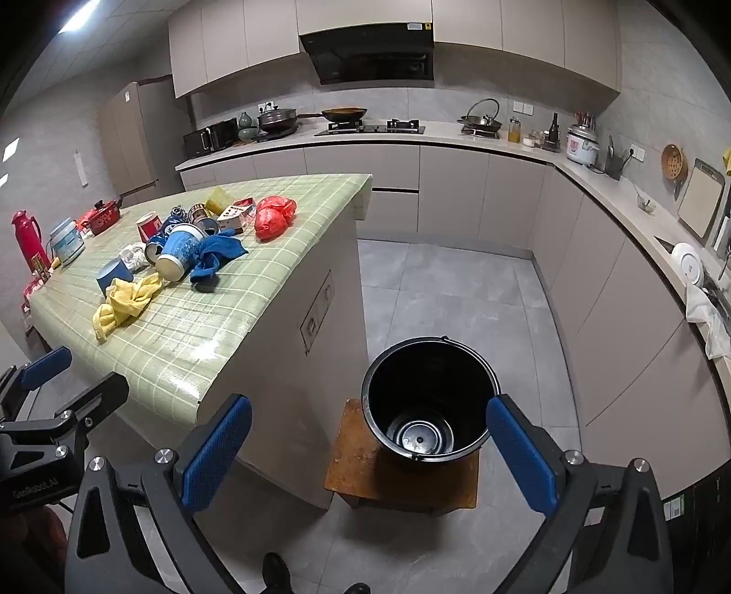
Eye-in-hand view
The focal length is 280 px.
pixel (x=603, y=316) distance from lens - 84.8 centimetres
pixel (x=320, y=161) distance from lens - 165.0 centimetres
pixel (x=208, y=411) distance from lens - 23.3 centimetres
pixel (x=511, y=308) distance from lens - 148.8 centimetres
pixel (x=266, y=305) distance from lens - 33.2 centimetres
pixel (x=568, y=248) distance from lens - 118.3 centimetres
